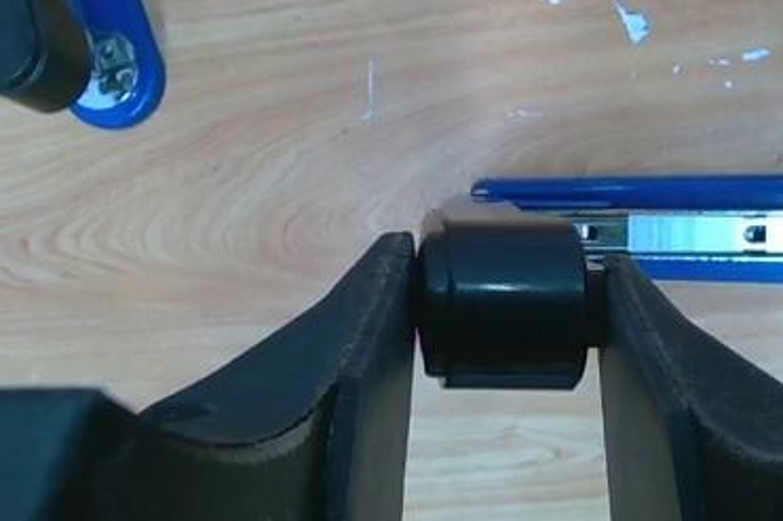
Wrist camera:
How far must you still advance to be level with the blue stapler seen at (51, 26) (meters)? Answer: 0.102 metres.
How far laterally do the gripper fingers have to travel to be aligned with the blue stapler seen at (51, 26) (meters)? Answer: Left: 0.139 metres.
